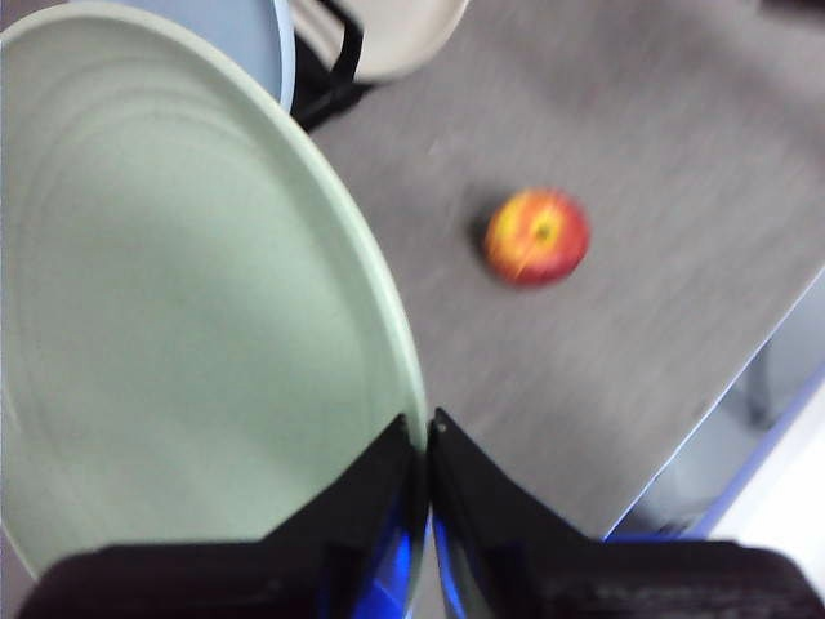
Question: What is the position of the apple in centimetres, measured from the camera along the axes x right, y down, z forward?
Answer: (7.9, -4.9, 40.4)

